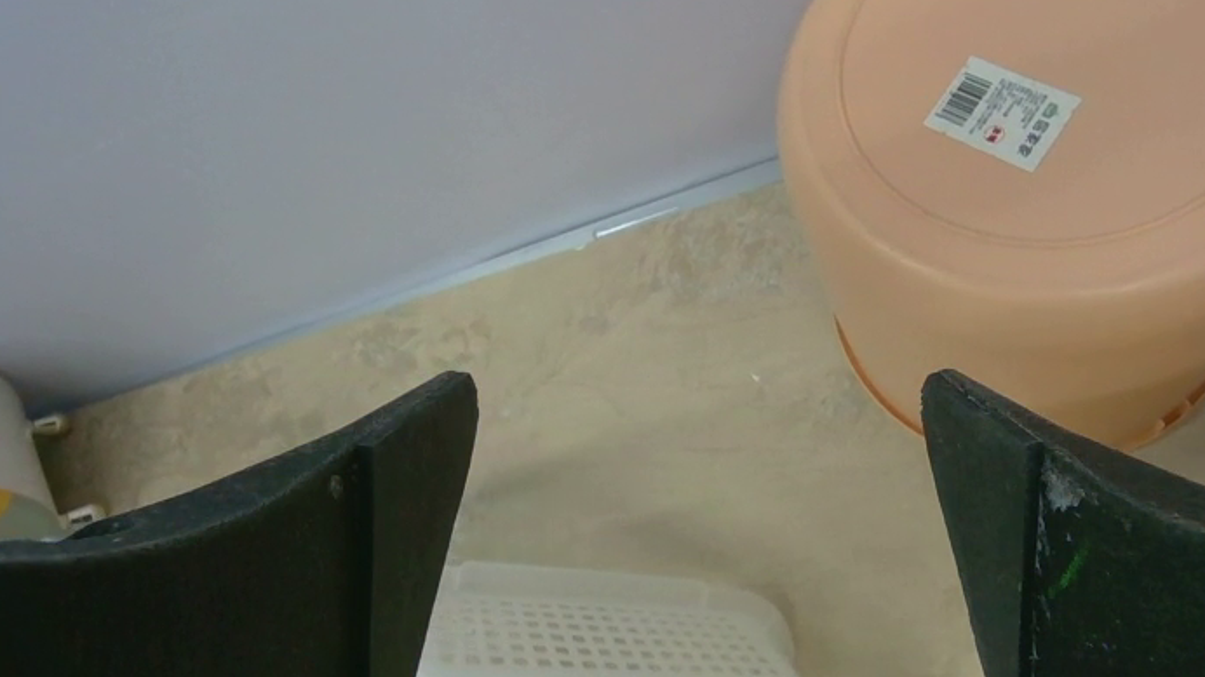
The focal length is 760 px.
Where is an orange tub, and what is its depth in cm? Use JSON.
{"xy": [1083, 93], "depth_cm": 25.4}
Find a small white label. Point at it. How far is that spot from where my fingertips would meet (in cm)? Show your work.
Where the fingertips would meet: pixel (697, 384), depth ≈ 15.0 cm
Small white label: pixel (1002, 112), depth ≈ 26.1 cm
Ahead = object depth − fingertip depth = 26.1 − 15.0 = 11.1 cm
Right of the fingertips ≈ 10.5 cm
Down from the fingertips ≈ -8.3 cm
Total distance = √(ahead² + right² + down²) = √(11.1² + 10.5² + (-8.3)²) = 17.4 cm
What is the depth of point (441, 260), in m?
0.63
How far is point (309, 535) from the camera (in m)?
0.09
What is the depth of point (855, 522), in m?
0.47
